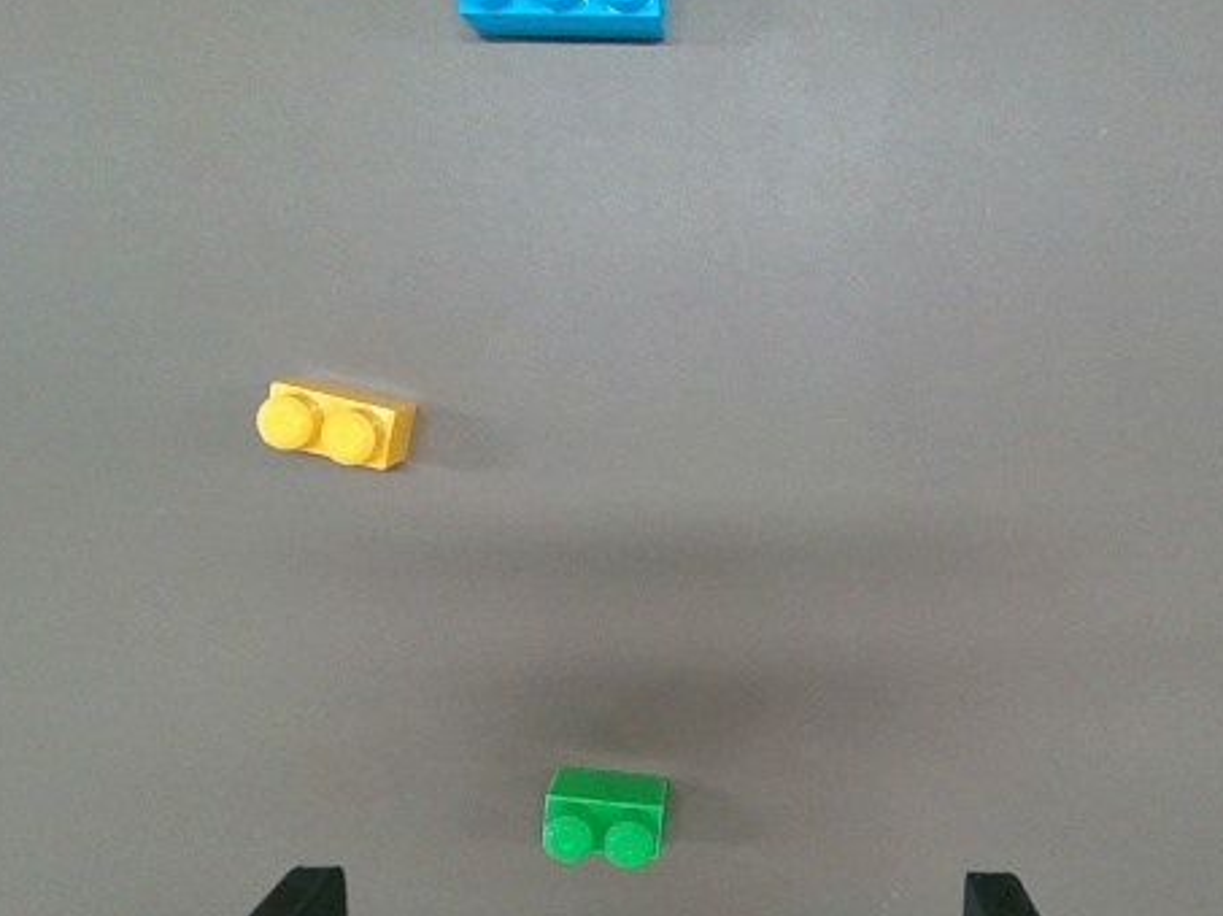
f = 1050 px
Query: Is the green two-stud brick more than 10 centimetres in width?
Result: Nope.
